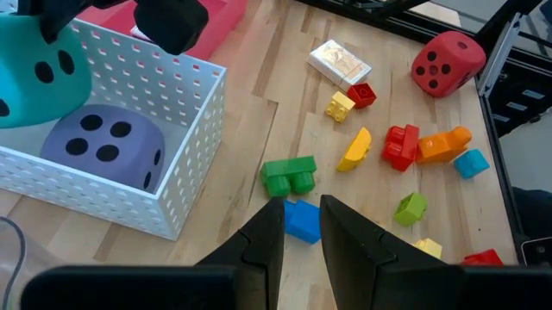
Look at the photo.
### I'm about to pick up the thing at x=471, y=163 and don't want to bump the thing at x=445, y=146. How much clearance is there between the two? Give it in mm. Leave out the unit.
13

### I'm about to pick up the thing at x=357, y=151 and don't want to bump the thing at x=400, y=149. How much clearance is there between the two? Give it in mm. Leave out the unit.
27

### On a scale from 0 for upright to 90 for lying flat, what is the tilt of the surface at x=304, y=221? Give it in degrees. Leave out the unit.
88

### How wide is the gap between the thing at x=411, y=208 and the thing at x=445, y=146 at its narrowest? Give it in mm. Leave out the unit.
70

